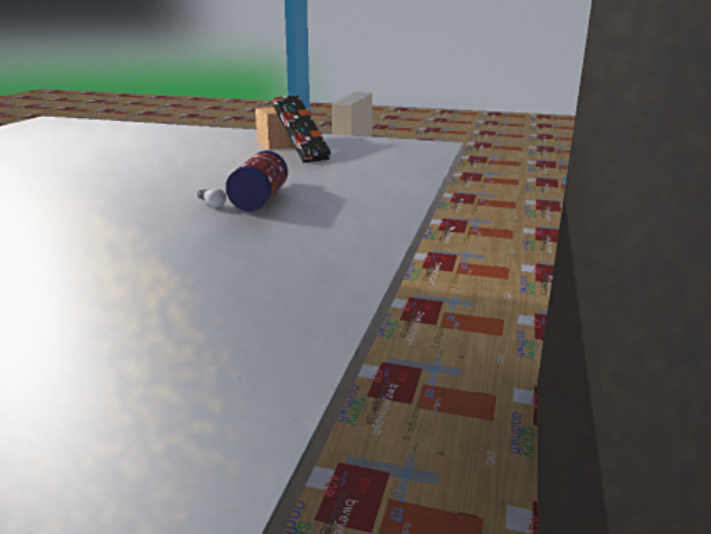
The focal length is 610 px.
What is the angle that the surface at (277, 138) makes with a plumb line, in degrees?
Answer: 0
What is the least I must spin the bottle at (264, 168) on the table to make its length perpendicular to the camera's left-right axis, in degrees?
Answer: 9
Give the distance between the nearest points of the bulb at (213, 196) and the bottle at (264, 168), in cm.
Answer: 0.8
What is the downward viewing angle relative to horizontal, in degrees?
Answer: 24
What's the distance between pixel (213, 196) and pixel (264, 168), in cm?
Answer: 9.0
